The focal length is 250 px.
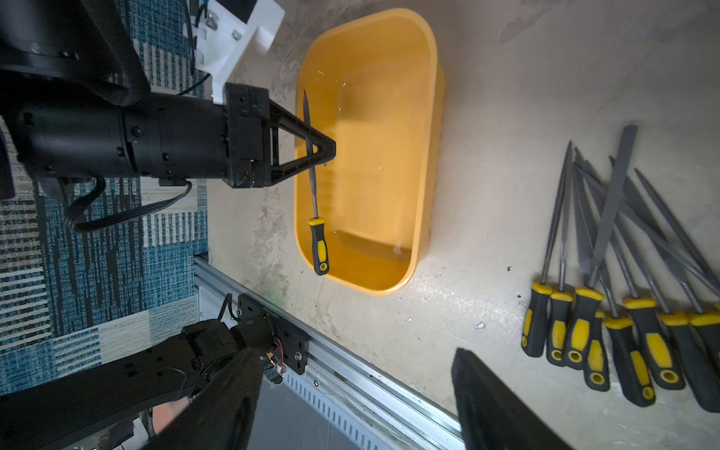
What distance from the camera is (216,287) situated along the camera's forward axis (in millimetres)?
606

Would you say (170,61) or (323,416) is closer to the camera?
(323,416)

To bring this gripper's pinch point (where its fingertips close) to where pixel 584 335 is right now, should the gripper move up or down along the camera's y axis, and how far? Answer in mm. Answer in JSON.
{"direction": "down", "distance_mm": 32}

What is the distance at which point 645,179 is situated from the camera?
18.8 cm

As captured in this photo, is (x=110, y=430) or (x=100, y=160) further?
(x=110, y=430)

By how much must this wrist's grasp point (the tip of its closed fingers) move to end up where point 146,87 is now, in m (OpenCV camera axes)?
(-0.129, -0.128, 0.059)

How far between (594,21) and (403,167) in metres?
0.185

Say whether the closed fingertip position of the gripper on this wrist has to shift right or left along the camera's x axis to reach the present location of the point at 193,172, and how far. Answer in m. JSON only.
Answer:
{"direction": "left", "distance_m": 0.120}

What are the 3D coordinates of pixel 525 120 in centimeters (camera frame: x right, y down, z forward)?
(15.3, -8.6, 22.7)

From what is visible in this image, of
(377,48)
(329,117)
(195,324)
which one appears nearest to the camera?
(377,48)

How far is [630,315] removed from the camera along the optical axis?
19.9cm

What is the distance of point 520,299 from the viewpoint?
0.244m

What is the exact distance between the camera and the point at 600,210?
0.204 meters

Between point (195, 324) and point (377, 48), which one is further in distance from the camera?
point (195, 324)

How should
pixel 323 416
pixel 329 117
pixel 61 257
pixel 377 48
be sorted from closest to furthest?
1. pixel 377 48
2. pixel 329 117
3. pixel 323 416
4. pixel 61 257

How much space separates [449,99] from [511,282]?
182mm

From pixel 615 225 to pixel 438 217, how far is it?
0.458 feet

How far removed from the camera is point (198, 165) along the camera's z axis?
18.2 centimetres

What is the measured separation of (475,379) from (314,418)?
1.503ft

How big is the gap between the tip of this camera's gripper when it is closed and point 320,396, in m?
0.398

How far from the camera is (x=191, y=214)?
0.637 m

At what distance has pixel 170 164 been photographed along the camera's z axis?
0.573 ft

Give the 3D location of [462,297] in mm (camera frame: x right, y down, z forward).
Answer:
(116, 75, 274)

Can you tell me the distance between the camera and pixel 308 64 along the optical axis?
0.288 metres

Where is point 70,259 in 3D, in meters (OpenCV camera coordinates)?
(-0.545, 0.065, 0.481)

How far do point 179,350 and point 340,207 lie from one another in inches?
11.14

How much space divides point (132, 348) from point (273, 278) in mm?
424
